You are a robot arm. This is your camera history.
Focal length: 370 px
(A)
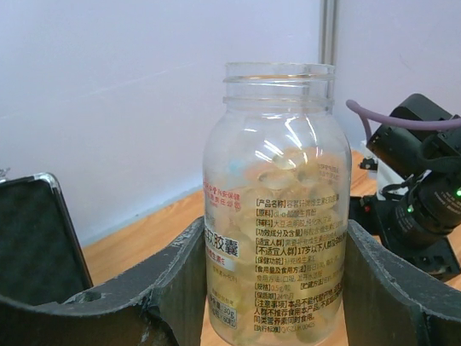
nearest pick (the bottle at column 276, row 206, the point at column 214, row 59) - The bottle at column 276, row 206
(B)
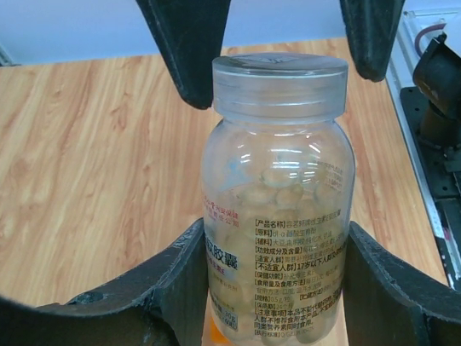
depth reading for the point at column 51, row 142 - 61 cm
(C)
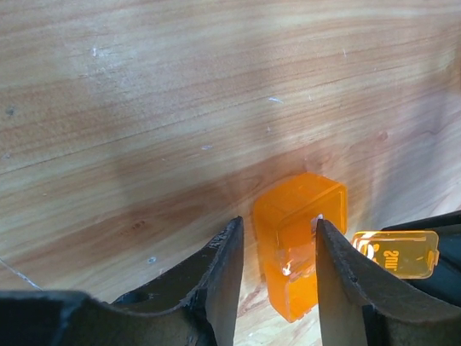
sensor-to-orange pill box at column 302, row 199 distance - 14 cm
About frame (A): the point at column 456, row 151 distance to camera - 29 cm
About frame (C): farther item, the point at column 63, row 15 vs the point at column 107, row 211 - The point at column 107, row 211
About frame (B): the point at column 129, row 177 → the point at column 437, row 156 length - 43 cm
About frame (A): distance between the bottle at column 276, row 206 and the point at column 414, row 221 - 29 cm
